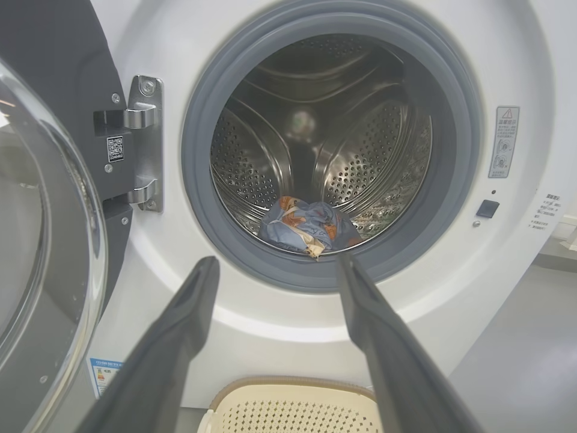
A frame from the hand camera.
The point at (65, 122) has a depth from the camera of 18.5 cm.
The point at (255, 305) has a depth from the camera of 40.2 cm.
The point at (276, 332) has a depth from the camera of 41.5 cm.
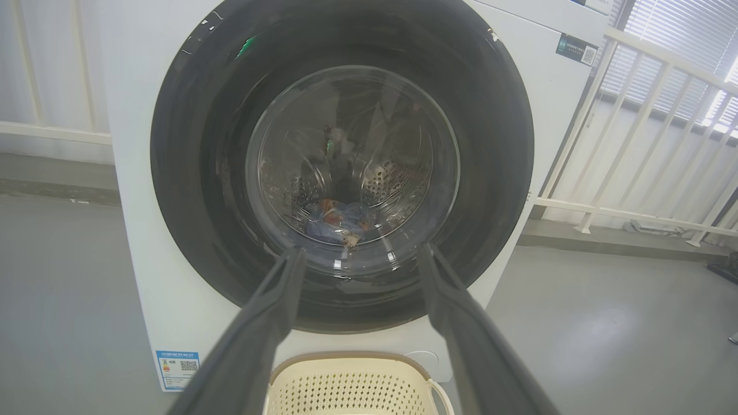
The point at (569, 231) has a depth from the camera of 146.8 cm.
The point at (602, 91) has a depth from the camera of 123.3 cm.
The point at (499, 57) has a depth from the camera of 30.5 cm.
